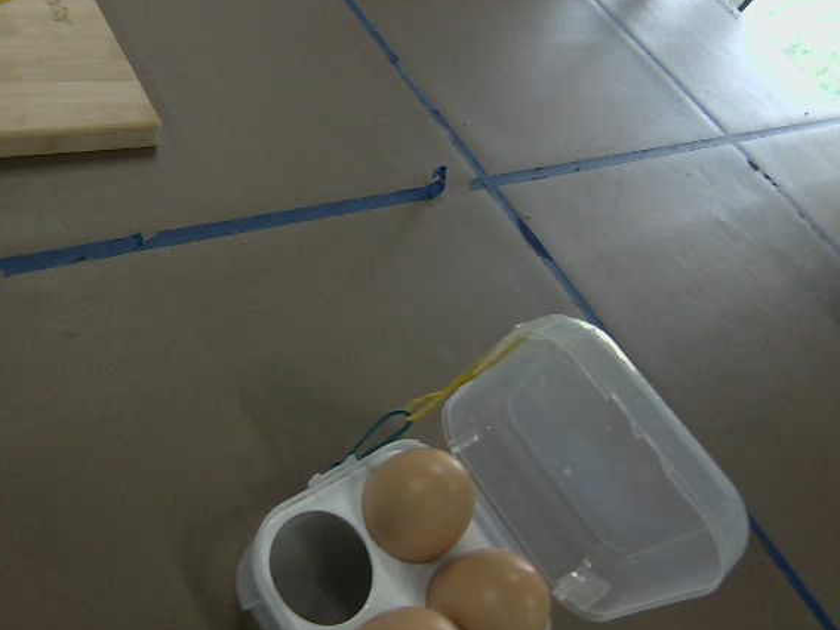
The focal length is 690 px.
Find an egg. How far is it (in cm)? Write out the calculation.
Location: (420, 492)
Opposite edges: (378, 544), (459, 462)
Size in the image = √((459 − 378)² + (544 − 462)²) = 115 px
True size ≈ 4.5 cm
Depth = focal length × true size / size in the image = 690 × 4.5 / 115 = 27.0 cm
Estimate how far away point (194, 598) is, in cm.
26.5
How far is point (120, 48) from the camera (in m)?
0.408
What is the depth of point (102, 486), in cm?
27.4
